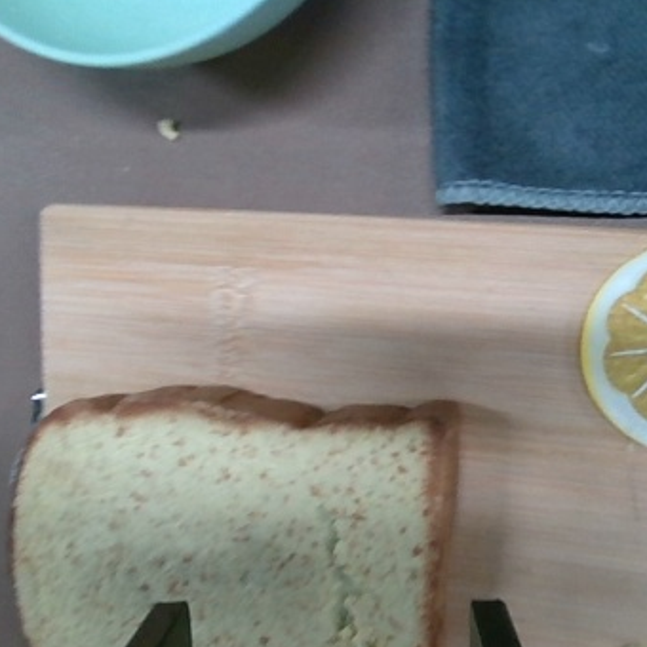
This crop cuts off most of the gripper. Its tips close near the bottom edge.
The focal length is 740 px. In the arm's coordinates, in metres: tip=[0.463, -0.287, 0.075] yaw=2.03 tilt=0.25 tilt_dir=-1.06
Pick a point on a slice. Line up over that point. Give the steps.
Slice: pixel (244, 552)
Going straight down, the gripper lands at: (382, 550)
Error right in the image ≈ -0.043 m
Error up in the image ≈ -0.004 m
Image right, in the arm's axes = (cos(yaw), sin(yaw)) = (cos(2.03), sin(2.03)) = (-0.443, 0.896)
Image up, in the arm's axes = (-sin(yaw), cos(yaw)) = (-0.896, -0.443)
Move = error right · image right + error up · image up = -0.043 · (-0.443, 0.896) + (-0.004) · (-0.896, -0.443) = (0.023, -0.037) m
Goal = tip + move = (0.463, -0.287) + (0.023, -0.037) = (0.486, -0.324) m
Distance to move = √(0.023² + (-0.037)²) = 0.044 m
Lined up before moving (within 0.02 m)? 0.044 ≥ 0.02, so no
